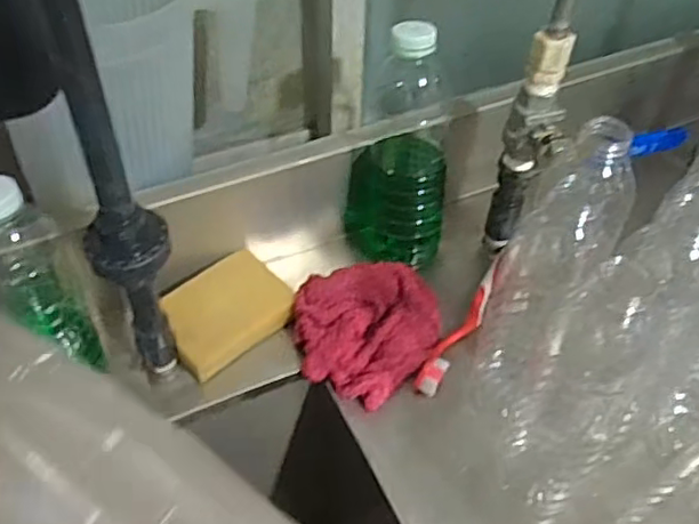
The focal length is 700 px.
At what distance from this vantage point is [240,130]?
0.68 m

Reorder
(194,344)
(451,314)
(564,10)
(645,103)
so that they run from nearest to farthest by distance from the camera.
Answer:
(564,10), (194,344), (451,314), (645,103)

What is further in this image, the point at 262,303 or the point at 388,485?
the point at 262,303

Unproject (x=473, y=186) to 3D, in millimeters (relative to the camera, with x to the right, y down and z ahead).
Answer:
(118, -72, 669)

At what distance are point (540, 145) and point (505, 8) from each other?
0.751 feet

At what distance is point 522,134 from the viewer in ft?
1.72

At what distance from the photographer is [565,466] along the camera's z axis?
48.0 cm

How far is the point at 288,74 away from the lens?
0.66m

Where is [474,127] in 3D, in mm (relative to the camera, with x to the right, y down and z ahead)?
(112, -122, 633)

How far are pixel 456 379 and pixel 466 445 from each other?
5.2 centimetres

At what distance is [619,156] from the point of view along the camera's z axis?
0.43 meters

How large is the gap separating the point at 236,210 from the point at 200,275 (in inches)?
2.65

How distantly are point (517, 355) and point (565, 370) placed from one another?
0.04 m

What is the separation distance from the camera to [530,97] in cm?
51.5

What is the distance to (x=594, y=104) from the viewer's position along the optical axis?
0.75m

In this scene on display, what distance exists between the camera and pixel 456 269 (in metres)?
0.62

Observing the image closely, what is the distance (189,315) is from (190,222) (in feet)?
0.26

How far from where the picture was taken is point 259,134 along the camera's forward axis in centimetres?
68.9

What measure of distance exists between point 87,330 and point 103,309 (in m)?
0.05

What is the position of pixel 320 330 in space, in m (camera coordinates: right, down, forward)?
(-0.022, 0.052, 0.529)

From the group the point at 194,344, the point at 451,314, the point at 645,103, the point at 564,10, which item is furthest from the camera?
the point at 645,103

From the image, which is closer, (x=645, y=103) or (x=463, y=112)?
(x=463, y=112)

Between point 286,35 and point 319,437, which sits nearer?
point 319,437
